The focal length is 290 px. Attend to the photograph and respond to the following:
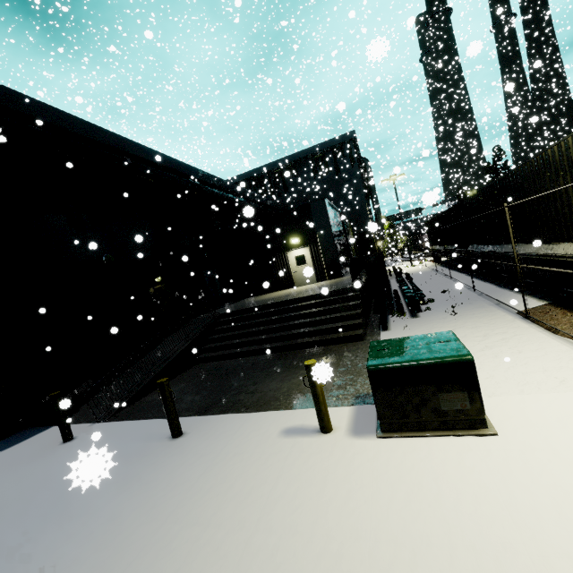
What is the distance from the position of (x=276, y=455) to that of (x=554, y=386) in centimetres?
456

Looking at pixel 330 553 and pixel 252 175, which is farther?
pixel 252 175

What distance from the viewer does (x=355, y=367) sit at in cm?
713

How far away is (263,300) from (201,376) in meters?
6.27

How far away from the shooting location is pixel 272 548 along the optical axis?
287cm

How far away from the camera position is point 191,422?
6.14 m

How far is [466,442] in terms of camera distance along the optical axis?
3639 mm

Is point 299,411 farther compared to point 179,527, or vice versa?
point 299,411

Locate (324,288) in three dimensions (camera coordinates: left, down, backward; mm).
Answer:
(-886, 52, -6668)

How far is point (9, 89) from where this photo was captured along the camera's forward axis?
9.38 m

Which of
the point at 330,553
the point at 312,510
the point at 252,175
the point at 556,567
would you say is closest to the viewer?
the point at 556,567

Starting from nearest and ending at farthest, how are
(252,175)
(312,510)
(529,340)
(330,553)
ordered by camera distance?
(330,553), (312,510), (529,340), (252,175)

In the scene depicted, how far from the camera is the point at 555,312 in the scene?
24.4 feet

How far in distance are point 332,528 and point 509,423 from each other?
8.91ft

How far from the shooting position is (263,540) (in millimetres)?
2971

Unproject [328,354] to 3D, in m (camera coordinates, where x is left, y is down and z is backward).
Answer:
(-1.25, 2.04, -8.63)

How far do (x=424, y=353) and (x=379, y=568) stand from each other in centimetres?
252

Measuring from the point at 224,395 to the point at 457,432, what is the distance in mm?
5332

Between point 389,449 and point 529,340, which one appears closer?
point 389,449

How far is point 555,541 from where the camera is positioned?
2.34 m

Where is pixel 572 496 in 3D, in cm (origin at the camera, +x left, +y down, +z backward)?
(-266, 196, -267)

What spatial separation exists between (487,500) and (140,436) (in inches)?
241

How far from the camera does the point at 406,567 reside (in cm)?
241
